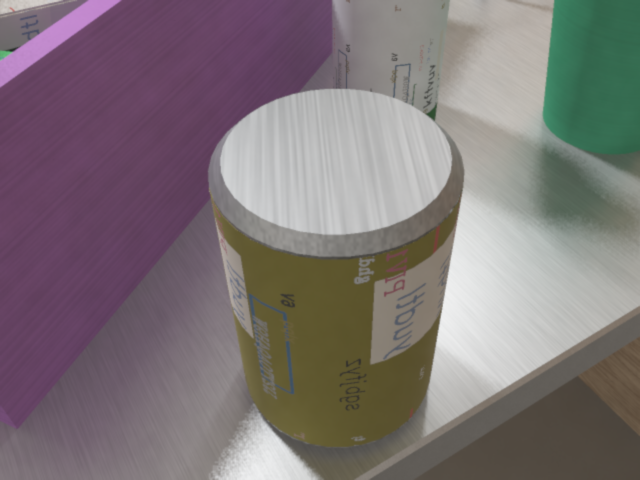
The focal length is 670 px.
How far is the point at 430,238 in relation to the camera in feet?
0.580

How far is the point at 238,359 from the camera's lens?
0.898 feet

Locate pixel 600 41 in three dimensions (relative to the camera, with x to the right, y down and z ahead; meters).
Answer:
(0.132, -0.093, 0.314)

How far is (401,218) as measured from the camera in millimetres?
171

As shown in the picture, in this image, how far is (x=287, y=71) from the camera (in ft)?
1.264

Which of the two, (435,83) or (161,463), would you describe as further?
(435,83)

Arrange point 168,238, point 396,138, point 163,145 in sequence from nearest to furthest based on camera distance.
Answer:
point 396,138 < point 163,145 < point 168,238

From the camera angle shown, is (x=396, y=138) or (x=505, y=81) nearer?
(x=396, y=138)

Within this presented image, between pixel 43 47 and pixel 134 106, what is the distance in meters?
0.050

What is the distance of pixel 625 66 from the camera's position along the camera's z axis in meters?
0.316

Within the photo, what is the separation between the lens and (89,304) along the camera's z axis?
0.897ft

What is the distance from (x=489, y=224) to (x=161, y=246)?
0.518 ft

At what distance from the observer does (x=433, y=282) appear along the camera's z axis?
0.195 m

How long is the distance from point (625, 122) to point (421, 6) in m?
0.123

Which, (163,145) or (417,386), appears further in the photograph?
(163,145)

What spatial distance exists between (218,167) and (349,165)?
3.7 cm

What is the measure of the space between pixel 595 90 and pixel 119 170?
0.764ft

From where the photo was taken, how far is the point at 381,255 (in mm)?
170

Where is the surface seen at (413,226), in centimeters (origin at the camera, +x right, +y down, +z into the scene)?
(2.4, -0.3, 17.2)

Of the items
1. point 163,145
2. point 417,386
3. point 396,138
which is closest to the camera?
point 396,138

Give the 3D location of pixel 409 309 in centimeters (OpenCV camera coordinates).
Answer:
(2.6, 2.0, 19.3)

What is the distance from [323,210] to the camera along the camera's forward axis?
0.174 meters

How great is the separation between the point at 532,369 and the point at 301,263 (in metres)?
0.139
